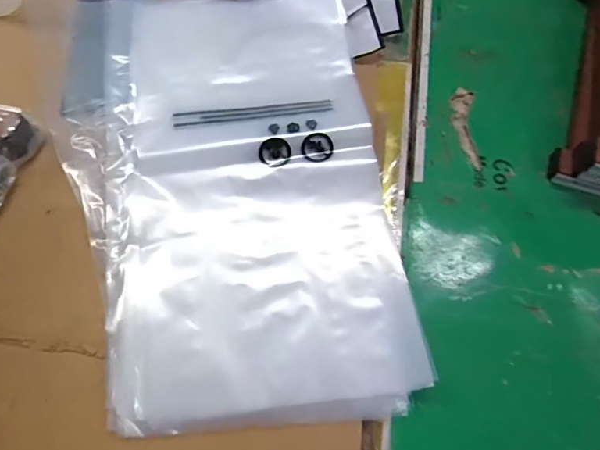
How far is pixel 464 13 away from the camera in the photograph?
1.969 ft

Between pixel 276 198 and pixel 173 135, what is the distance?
13.6 cm

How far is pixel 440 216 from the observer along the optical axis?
1.636ft

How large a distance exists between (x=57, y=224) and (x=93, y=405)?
19.3 centimetres

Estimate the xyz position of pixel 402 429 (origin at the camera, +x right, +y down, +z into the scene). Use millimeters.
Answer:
(87, 177, 400)

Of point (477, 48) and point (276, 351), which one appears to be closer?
point (276, 351)

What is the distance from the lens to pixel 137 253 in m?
0.44

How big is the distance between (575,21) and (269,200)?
1.474 feet

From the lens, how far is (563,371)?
42.7 centimetres

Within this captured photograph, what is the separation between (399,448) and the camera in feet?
1.29

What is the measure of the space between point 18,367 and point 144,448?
0.470 ft

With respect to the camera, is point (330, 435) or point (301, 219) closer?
point (330, 435)

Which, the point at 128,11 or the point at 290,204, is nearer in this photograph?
the point at 290,204

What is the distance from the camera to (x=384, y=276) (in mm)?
449

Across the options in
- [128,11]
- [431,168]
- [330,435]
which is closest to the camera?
[330,435]

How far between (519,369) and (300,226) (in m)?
0.24

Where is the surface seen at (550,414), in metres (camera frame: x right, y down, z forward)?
(0.215, 0.164, 0.410)

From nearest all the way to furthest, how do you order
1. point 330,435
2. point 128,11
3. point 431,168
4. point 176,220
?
point 330,435, point 176,220, point 431,168, point 128,11

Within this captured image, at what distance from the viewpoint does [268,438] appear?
0.39 meters

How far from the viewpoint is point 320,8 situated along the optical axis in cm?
56.9

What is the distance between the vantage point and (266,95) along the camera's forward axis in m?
0.53

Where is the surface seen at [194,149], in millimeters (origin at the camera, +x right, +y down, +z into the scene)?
(-115, -81, 487)

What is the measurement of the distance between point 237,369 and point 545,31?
1.822ft
